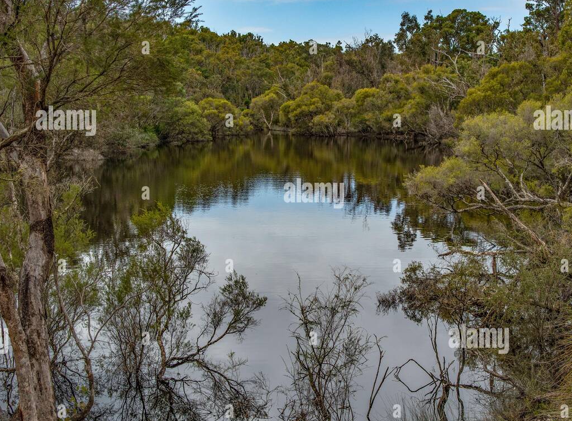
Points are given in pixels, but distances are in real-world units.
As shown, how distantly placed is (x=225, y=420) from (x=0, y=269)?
24.9ft

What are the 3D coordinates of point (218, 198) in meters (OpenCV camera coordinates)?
(-4.12, -0.72, 35.67)

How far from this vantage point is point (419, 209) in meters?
32.3

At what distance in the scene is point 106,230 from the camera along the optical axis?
26842mm

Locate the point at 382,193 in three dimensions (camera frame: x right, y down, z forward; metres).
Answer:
(6.24, -1.08, 37.04)

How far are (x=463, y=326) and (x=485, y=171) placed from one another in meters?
10.4

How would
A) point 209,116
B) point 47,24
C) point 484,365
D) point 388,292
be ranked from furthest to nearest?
point 209,116
point 388,292
point 484,365
point 47,24

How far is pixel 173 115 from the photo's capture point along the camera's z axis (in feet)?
211

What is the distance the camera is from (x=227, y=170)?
46.2m

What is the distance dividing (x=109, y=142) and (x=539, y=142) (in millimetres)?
39309

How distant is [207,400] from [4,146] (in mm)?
9525

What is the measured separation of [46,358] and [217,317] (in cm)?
841

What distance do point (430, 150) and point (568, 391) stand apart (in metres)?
49.7

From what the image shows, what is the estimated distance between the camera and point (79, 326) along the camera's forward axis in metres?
17.2

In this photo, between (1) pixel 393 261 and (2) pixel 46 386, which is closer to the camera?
(2) pixel 46 386

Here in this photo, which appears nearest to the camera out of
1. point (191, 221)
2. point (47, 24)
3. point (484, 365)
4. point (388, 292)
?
point (47, 24)

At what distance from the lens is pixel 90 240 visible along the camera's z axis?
24.8 meters

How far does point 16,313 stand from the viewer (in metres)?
7.93

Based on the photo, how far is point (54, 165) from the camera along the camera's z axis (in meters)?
11.2

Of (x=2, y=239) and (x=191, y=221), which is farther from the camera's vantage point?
(x=191, y=221)

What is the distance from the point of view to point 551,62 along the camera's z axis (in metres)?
34.9

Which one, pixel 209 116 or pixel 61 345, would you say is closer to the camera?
pixel 61 345

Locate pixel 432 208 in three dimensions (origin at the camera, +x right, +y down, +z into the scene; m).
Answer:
(7.55, -0.09, 29.33)
